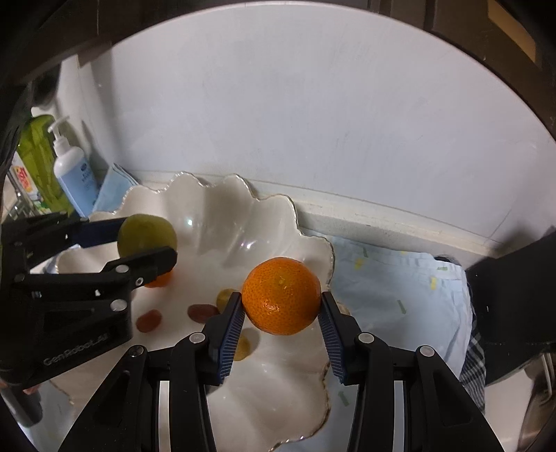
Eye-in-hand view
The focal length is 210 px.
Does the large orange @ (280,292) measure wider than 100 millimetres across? No.
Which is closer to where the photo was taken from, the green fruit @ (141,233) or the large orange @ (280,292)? The large orange.
